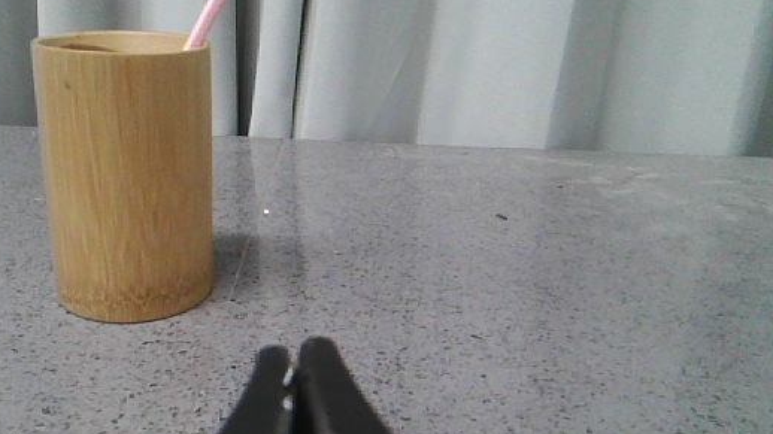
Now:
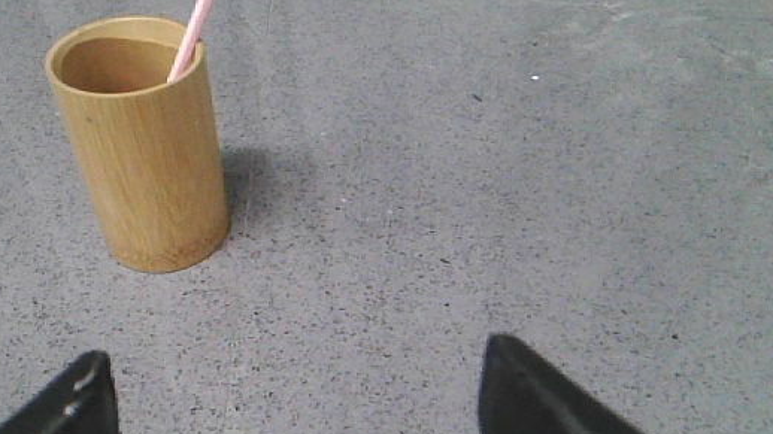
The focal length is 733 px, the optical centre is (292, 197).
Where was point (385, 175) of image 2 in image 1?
[401, 265]
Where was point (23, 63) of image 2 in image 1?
[12, 165]
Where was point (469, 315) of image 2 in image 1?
[513, 387]
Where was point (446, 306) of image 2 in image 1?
[483, 377]
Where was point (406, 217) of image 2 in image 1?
[427, 297]
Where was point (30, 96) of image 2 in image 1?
[11, 186]
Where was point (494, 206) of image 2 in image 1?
[533, 296]
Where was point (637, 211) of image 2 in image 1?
[708, 311]
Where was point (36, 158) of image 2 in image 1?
[0, 228]
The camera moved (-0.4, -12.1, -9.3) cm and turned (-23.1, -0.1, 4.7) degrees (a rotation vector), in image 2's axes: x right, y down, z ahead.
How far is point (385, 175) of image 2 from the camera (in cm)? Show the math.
Match in image 1: (401, 265)
Lens distortion: small
With the camera's turn undone = (401, 265) rotated by (23.1, 0.1, -4.7) degrees = (400, -48)
Disparity in y = -48 - 175 = -223 px
Pixels from centre = -48 - 197 = -245 px
Depth = (focal length * move down - pixels from centre * move ahead) / disparity = (733 * (-12.1) - (-245) * (-9.3)) / (-223) = (-8869.3 - 2278.5) / (-223) = -11147.8 / (-223) = 50.0 cm
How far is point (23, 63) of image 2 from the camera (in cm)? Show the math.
Match in image 1: (12, 165)
Lens distortion: small
With the camera's turn undone = (12, 165) rotated by (23.1, 0.1, -4.7) degrees = (-29, -127)
Disparity in y = -127 - 63 = -190 px
Pixels from centre = -127 - 197 = -324 px
Depth = (focal length * move down - pixels from centre * move ahead) / disparity = (733 * (-12.1) - (-324) * (-9.3)) / (-190) = (-8869.3 - 3013.2) / (-190) = -11882.5 / (-190) = 62.5 cm
